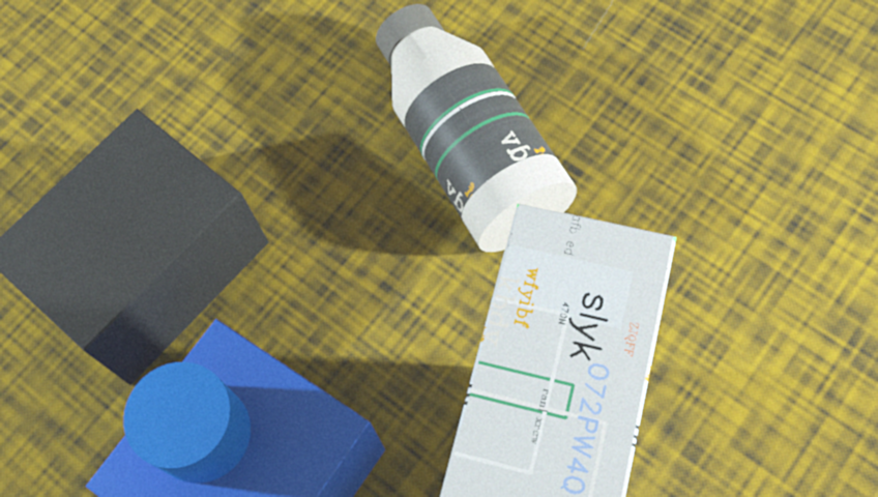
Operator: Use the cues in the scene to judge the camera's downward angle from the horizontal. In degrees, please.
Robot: 67°
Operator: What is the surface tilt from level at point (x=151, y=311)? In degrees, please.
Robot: 90°
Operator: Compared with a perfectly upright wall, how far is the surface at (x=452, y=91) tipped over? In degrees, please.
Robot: 82°
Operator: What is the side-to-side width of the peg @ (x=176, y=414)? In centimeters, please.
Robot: 4 cm
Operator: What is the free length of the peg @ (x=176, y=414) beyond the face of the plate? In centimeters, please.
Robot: 3 cm
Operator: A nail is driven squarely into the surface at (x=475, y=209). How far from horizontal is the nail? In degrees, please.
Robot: 33°
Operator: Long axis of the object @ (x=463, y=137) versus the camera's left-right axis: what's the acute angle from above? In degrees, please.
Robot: 61°
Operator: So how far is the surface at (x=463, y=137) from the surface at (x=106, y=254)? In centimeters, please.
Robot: 15 cm
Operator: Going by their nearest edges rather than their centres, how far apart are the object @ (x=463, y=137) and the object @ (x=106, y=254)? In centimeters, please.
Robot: 8 cm
